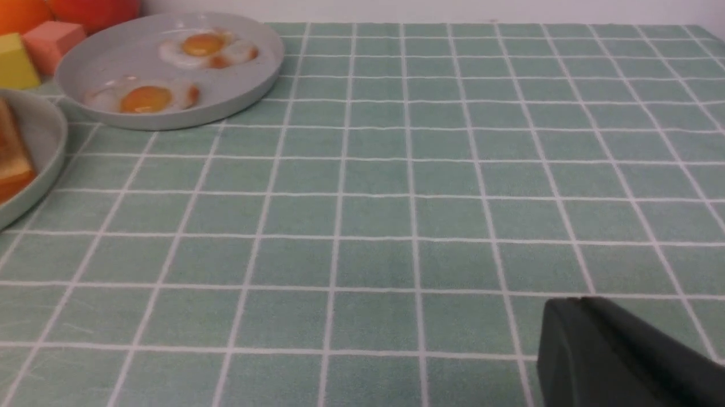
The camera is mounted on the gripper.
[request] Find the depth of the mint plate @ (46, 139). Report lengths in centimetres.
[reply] 38.6
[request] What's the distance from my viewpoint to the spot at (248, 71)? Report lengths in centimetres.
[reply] 46.7
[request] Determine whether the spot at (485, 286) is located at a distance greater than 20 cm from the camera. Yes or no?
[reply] Yes.
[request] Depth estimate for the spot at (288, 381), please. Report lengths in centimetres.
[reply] 24.8
